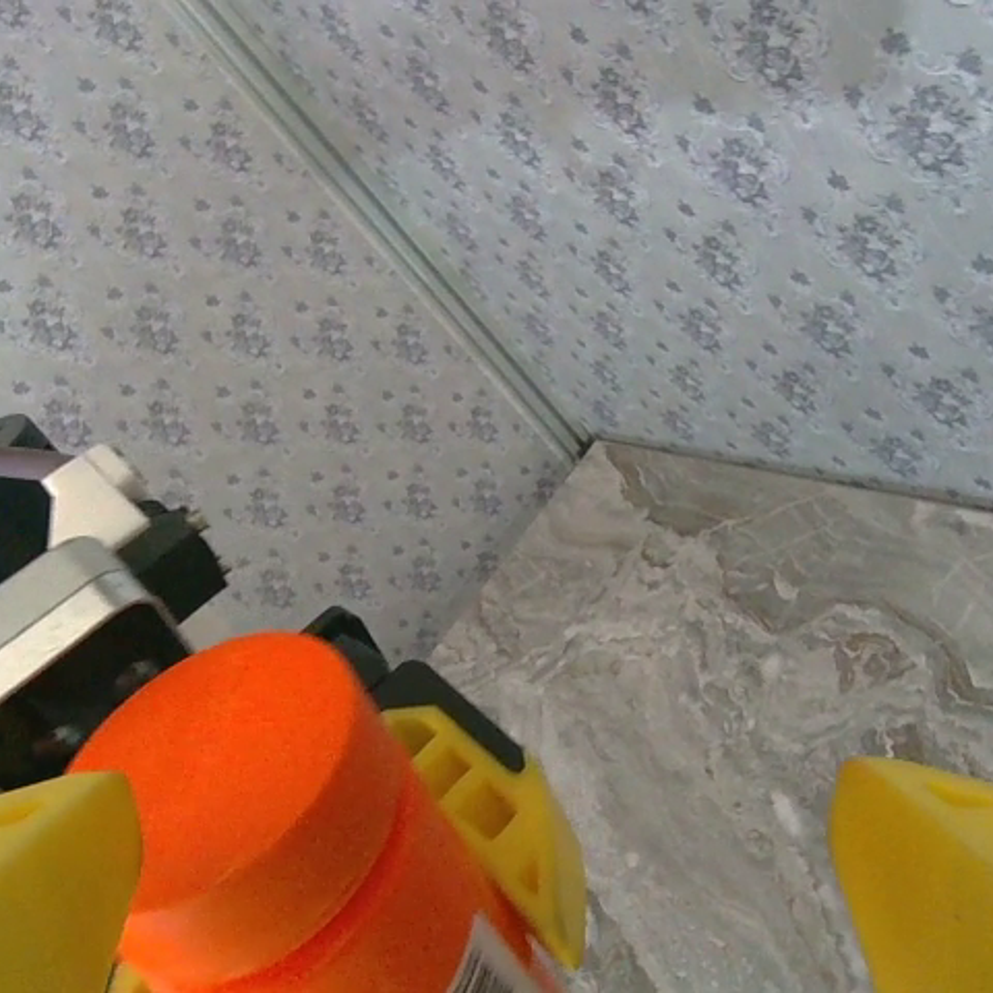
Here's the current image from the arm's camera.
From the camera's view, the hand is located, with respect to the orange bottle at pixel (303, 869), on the right.
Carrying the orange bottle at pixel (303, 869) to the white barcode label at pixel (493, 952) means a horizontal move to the right in the frame.
